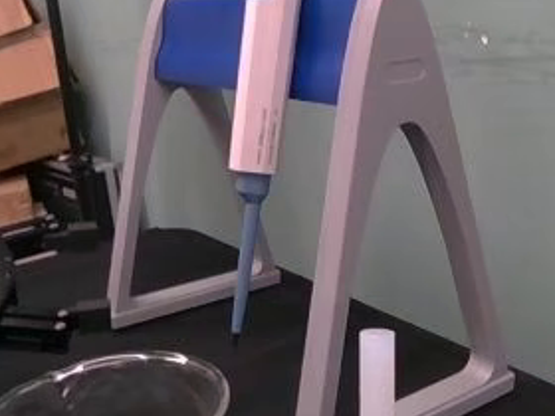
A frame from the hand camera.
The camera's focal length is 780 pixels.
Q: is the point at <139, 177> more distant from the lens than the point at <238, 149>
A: Yes
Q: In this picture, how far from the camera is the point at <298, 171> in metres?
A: 1.180 m
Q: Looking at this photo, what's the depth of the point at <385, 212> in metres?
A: 1.022 m
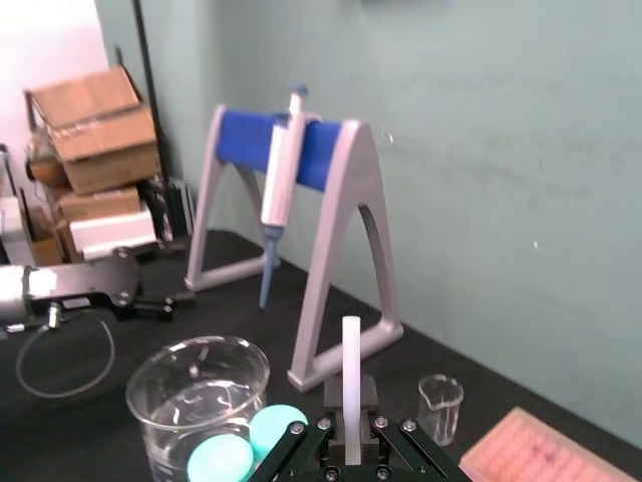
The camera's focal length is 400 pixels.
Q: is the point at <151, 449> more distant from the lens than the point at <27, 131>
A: No
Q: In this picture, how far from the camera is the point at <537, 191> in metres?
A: 0.612 m
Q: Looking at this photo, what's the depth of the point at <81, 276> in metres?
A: 0.391 m
